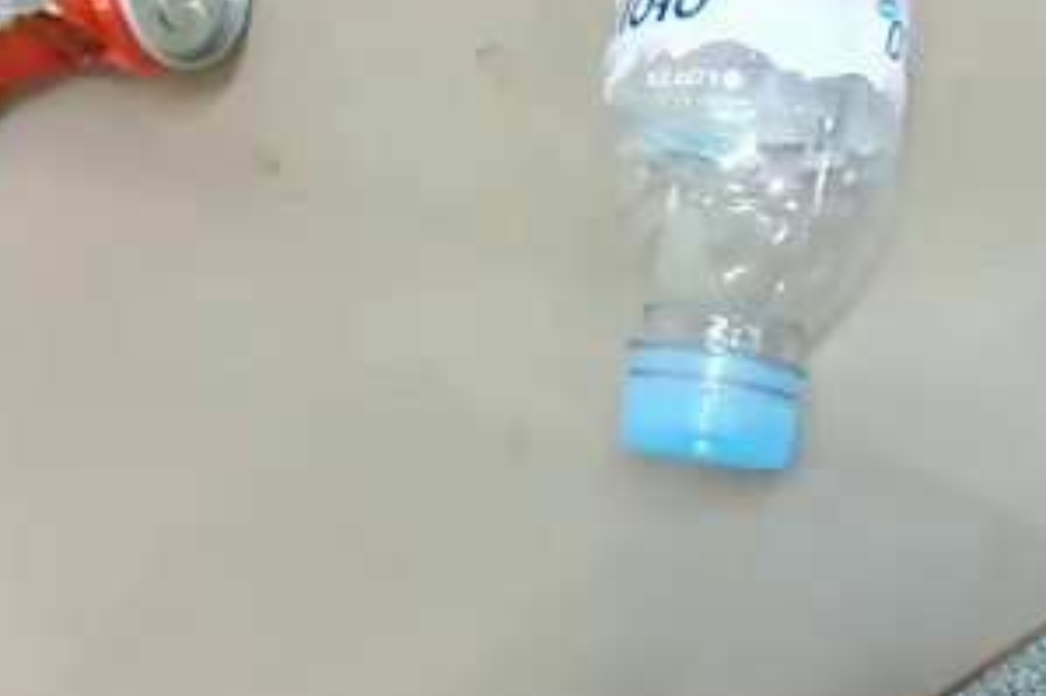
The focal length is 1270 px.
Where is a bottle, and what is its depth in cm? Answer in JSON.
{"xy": [753, 64], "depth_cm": 20.5}
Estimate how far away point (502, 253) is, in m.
0.269
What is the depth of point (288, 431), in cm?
27.8
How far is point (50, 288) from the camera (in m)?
0.301
